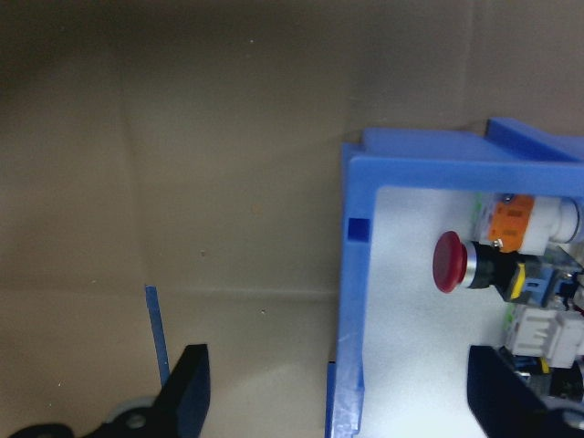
Of the point at [282, 144] and the red mushroom push-button at [449, 261], the more distant from the viewpoint is the point at [282, 144].
The distance between the lens and the point at [535, 101] is 27cm.
In camera coordinates, the point at [47, 150] has a depth of 31cm.
